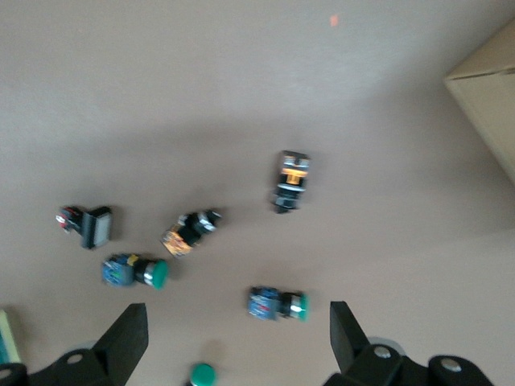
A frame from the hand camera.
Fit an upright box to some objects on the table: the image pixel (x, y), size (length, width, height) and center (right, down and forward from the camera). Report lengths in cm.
- teal round cap: [160, 270], [3.5, 1.6, 2.9], [-13.0, 10.8, 42.1] cm
- teal round cap: [303, 314], [3.2, 1.3, 2.7], [6.4, 15.5, 43.2] cm

